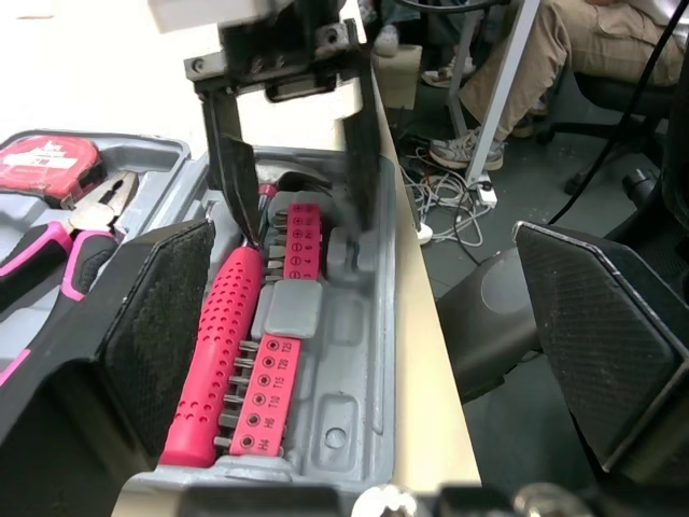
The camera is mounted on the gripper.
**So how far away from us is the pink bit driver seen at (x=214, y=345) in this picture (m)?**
0.176 meters.

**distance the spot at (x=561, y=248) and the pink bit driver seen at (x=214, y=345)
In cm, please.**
I get 14.0 centimeters.

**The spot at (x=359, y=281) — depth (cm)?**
I'd estimate 21.7 centimeters.

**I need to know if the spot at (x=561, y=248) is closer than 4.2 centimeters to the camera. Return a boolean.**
False

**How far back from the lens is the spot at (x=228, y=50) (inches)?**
Looks like 6.9 inches.

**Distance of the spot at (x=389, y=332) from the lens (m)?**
It's 0.192 meters away.

